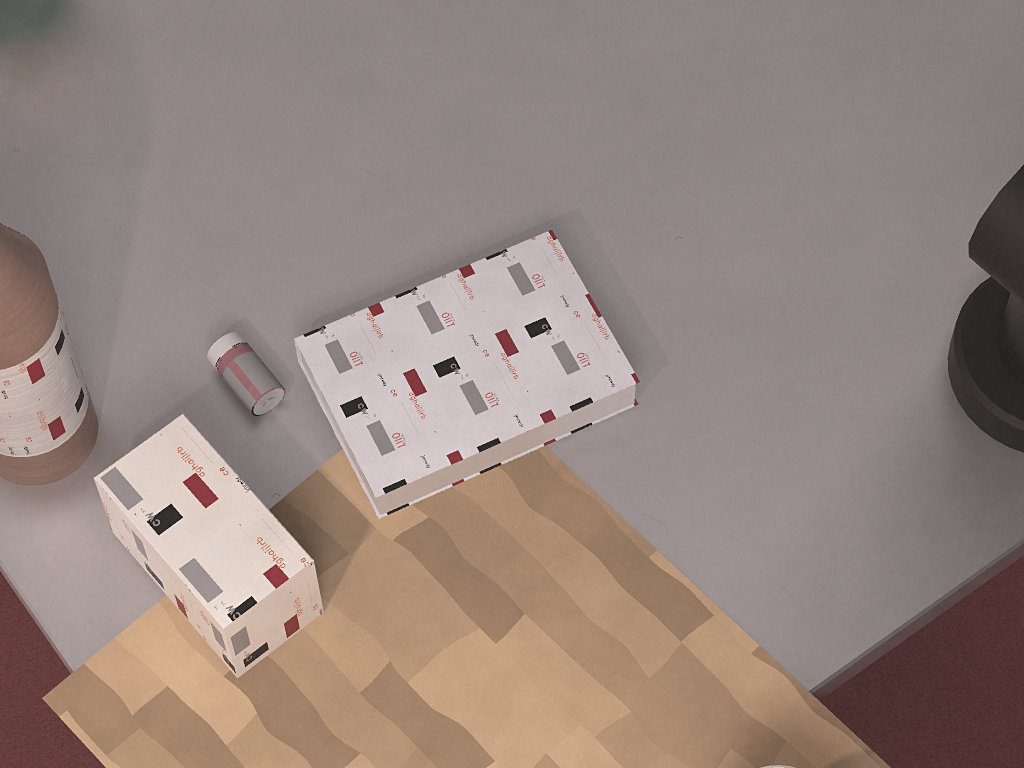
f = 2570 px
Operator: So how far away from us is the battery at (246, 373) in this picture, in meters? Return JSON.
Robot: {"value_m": 1.6}
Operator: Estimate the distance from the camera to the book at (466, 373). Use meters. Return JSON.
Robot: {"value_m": 1.6}
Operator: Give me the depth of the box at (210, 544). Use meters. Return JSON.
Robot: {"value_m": 1.5}
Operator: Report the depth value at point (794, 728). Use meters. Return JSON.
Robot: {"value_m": 1.5}
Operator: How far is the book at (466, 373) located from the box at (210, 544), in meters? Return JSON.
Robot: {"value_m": 0.2}
